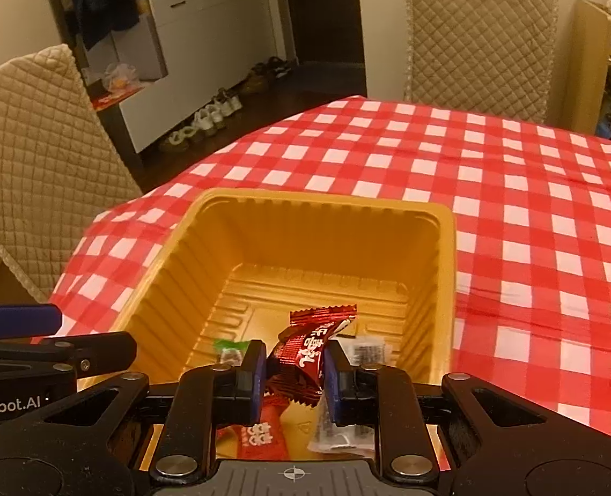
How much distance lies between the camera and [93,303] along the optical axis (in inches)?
13.81

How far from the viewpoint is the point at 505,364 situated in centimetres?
25.7

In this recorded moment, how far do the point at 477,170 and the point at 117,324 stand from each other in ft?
1.308

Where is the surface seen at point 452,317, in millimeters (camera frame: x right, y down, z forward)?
(86, 41, 221)

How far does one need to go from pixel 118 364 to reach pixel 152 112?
2.174 meters

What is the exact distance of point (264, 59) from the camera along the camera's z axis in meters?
2.843

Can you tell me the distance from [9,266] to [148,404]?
829 mm

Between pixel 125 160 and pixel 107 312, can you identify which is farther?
pixel 125 160

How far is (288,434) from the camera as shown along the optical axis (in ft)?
0.797

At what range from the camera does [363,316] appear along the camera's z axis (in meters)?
0.307

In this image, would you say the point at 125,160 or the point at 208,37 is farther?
the point at 208,37

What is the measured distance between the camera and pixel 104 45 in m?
1.871

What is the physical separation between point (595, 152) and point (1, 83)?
108.5 centimetres

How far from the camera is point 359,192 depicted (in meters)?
0.428

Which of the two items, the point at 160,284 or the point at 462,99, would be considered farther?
the point at 462,99

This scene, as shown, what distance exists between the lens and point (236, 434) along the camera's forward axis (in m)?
0.237

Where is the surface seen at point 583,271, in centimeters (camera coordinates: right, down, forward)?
(25.7, 2.1, 30.5)

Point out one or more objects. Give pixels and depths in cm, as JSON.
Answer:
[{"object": "tray", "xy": [326, 199], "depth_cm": 31.3}, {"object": "red wrapped candy", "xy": [308, 343], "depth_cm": 13.7}]
